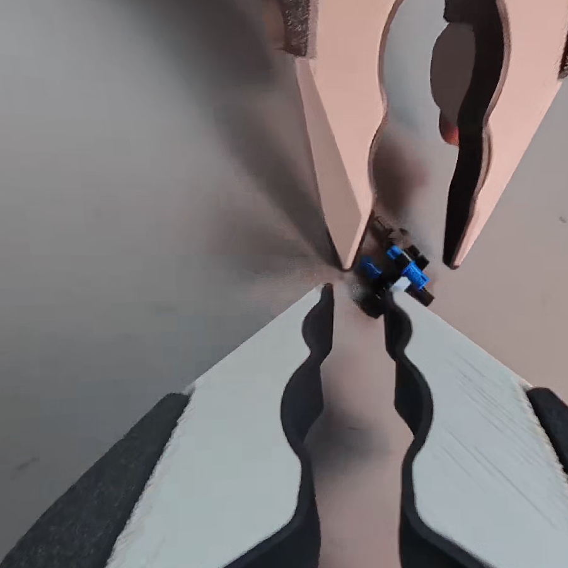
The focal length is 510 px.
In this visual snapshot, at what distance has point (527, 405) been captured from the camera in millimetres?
84

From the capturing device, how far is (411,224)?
0.189 m

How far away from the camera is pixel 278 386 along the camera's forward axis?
0.096 m

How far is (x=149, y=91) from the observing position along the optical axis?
18.4 cm

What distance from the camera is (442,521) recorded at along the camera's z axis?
2.56 inches

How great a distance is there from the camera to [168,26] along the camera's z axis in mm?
197

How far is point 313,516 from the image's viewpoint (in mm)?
77

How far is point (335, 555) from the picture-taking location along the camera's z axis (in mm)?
136

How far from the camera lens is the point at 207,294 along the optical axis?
0.160 meters
